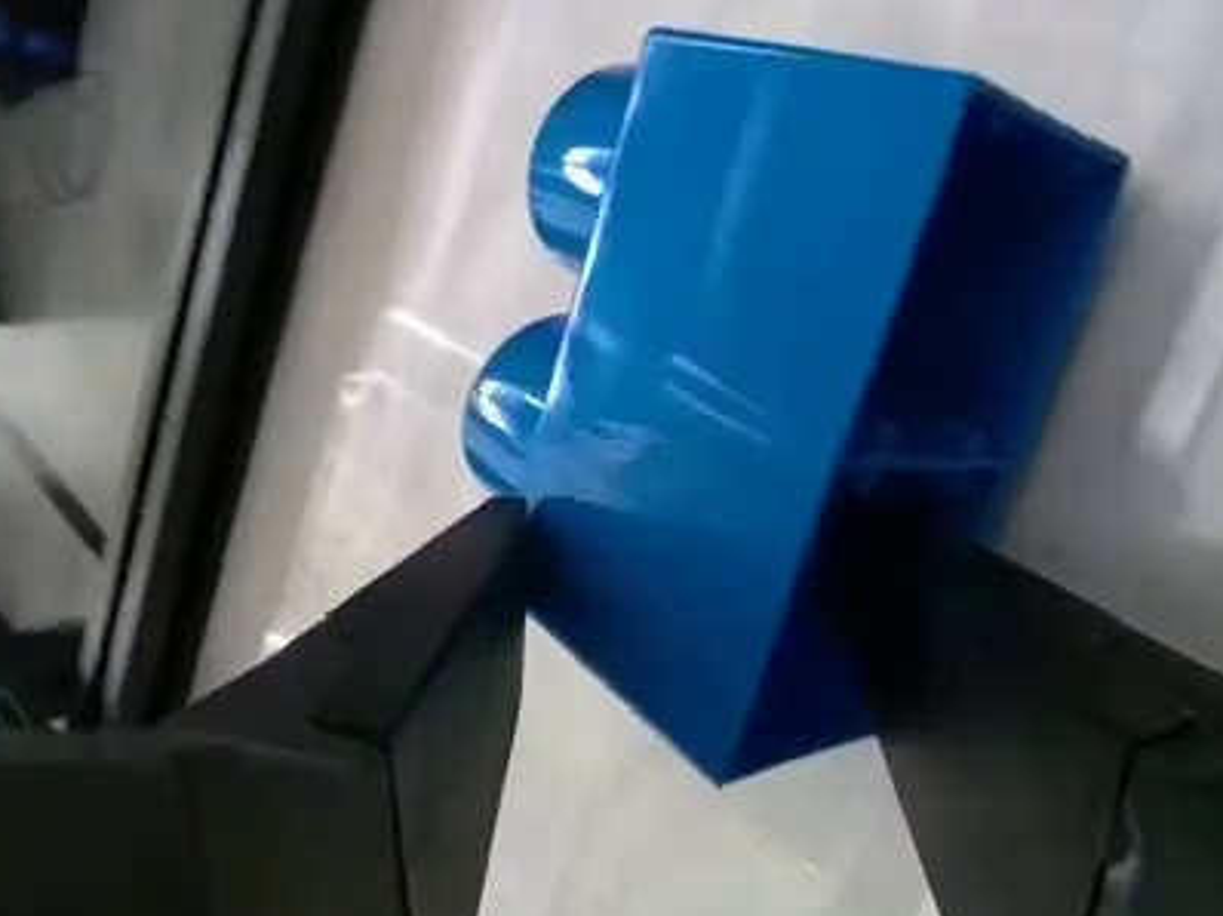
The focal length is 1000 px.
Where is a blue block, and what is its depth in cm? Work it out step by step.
Position in the image: (837, 235)
Opposite edges: (633, 702), (873, 60)
Span in pixels = √((873 − 633)² + (702 − 60)²) = 685 px
True span ≈ 5.9 cm
Depth = focal length × true span / span in pixels = 1000 × 5.9 / 685 = 8.6 cm
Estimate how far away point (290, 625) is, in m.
0.191
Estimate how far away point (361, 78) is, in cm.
17.8
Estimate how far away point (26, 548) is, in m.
2.449
